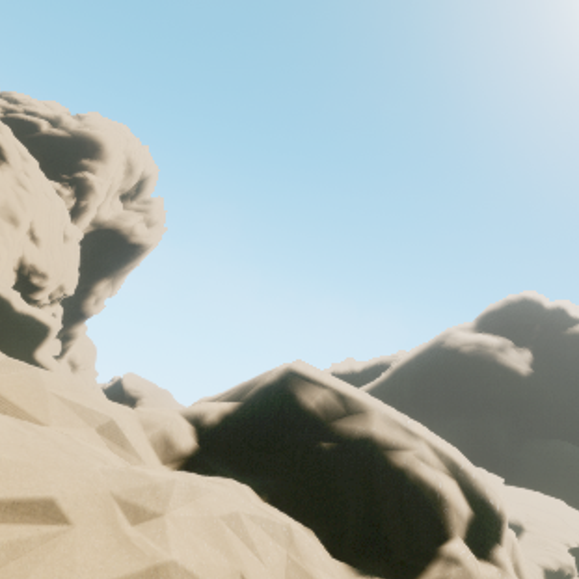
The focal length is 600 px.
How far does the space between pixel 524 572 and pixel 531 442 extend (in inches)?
2565

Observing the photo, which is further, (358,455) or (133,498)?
(358,455)

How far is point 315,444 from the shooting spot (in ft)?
21.6

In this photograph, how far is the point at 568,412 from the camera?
71.2m

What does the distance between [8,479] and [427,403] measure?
7510 cm

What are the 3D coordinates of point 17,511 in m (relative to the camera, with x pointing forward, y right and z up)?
(3.21, -1.37, -1.16)

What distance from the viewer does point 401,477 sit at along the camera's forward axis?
6572mm

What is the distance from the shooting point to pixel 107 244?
264 feet

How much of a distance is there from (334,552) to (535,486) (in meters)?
62.0

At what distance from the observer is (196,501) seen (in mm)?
4362

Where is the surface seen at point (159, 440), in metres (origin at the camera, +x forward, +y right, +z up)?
(5.95, -1.23, -1.50)

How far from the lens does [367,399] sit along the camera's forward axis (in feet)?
23.6

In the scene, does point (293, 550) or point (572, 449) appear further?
point (572, 449)

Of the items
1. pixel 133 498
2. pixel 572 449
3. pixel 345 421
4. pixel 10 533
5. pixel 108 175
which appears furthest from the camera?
pixel 108 175

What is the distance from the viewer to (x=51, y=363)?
39.0 m

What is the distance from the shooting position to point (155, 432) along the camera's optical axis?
594cm

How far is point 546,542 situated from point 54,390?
39.0 meters

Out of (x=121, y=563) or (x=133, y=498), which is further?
(x=133, y=498)

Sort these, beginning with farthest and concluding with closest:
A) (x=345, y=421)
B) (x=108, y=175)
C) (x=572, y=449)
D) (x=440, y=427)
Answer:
(x=108, y=175), (x=440, y=427), (x=572, y=449), (x=345, y=421)

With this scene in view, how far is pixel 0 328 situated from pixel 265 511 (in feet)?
119

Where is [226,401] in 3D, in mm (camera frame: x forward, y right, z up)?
(7565, -741, -1435)

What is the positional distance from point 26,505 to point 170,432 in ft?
9.39

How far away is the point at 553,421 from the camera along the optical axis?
232 feet
